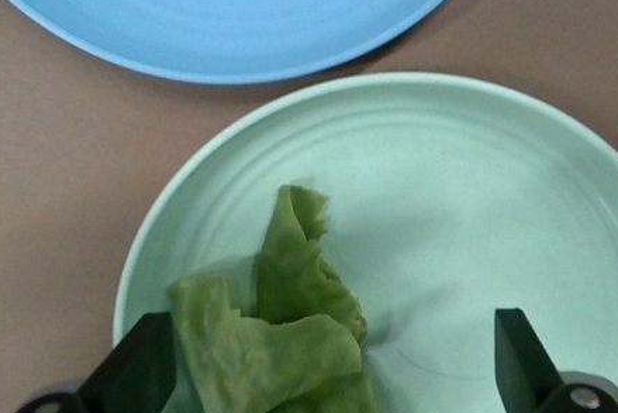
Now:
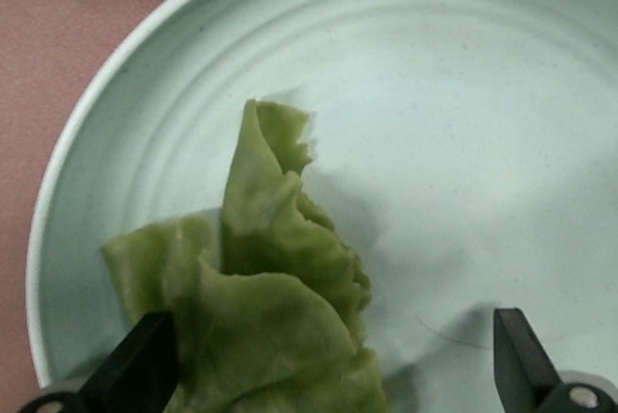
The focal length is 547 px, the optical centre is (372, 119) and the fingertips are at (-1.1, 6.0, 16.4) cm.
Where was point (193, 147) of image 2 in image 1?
[235, 218]
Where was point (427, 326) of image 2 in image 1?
[407, 358]
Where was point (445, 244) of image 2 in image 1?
[424, 297]
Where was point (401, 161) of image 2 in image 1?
[393, 235]
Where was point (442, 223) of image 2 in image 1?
[422, 282]
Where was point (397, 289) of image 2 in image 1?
[386, 329]
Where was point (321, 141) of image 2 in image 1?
[334, 217]
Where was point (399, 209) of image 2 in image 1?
[390, 270]
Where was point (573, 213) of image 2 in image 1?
[521, 279]
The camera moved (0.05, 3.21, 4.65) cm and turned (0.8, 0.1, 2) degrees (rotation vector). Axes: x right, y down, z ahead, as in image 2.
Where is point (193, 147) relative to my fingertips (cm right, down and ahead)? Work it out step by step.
In image 1: (235, 218)
Lens distortion: small
Without the rotation = (235, 218) rotated by (-0.8, -0.1, -2) degrees = (237, 231)
Parallax in y = 231 - 147 = 84 px
Pixels from centre = 231 - 119 = 112 px
Depth = (focal length * move down - pixels from centre * move ahead) / parallax = (547 * 3.21 - 112 * 4.65) / 84 = (1755.87 - 520.8) / 84 = 1235.07 / 84 = 14.7 cm
Right of the camera = (x - centre x) * depth / focal length = (193 - 372) * 14.7 / 547 = -4.8 cm
Down from the camera = (y - centre y) * depth / focal length = (147 - 119) * 14.7 / 547 = 0.8 cm
From the fingertips = (right, down, depth) - fingertips = (-4.8, 0.8, 14.7) - (-1.1, 6.0, 16.4) = (-3.7, -5.2, -1.7) cm
Between the fingers? no
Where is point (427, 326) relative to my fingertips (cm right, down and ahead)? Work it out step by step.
In image 1: (407, 358)
Lens distortion: small
Without the rotation = (407, 358) rotated by (-0.8, -0.1, -2) degrees = (415, 366)
Parallax in y = 366 - 326 = 40 px
Pixels from centre = 366 - 119 = 247 px
Depth = (focal length * move down - pixels from centre * move ahead) / parallax = (547 * 3.21 - 247 * 4.65) / 40 = (1755.87 - 1148.55) / 40 = 607.32 / 40 = 15.2 cm
Right of the camera = (x - centre x) * depth / focal length = (427 - 372) * 15.2 / 547 = 1.5 cm
Down from the camera = (y - centre y) * depth / focal length = (326 - 119) * 15.2 / 547 = 5.8 cm
From the fingertips = (right, down, depth) - fingertips = (1.5, 5.8, 15.2) - (-1.1, 6.0, 16.4) = (2.6, -0.2, -1.2) cm
Between the fingers? maybe
